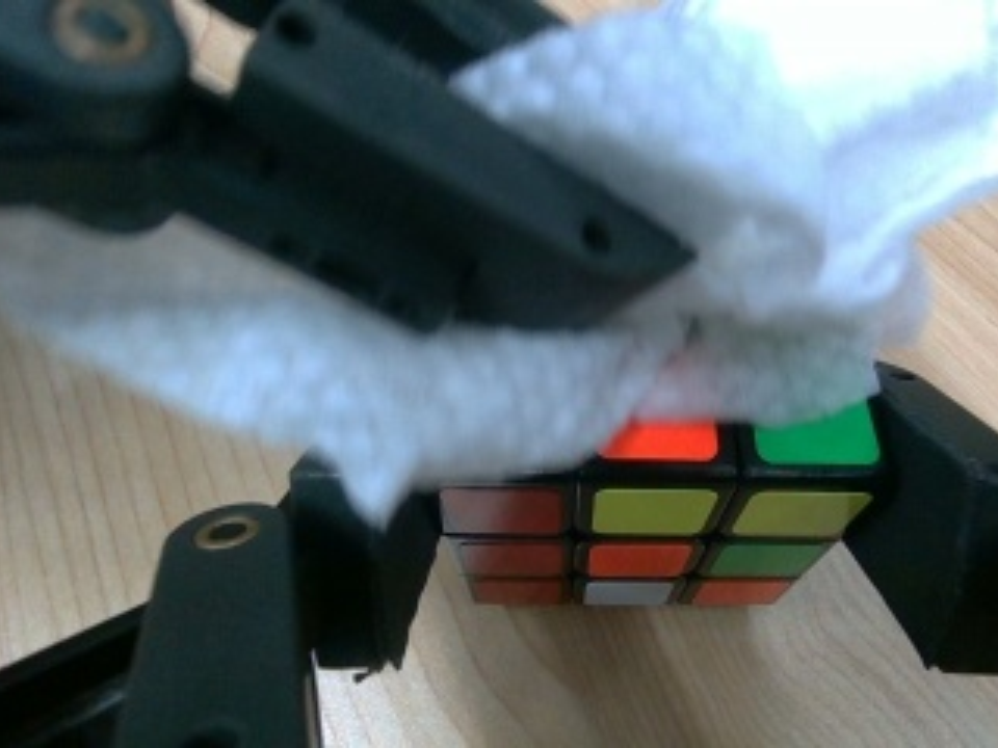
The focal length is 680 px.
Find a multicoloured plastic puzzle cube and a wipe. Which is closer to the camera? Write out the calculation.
Multicoloured plastic puzzle cube: pixel (697, 518), depth ≈ 7.9 cm
Wipe: pixel (796, 126), depth ≈ 5.4 cm
Depths: 5.4 < 7.9
Answer: wipe
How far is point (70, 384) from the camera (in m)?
0.158
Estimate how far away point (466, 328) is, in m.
0.065
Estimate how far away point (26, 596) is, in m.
0.134
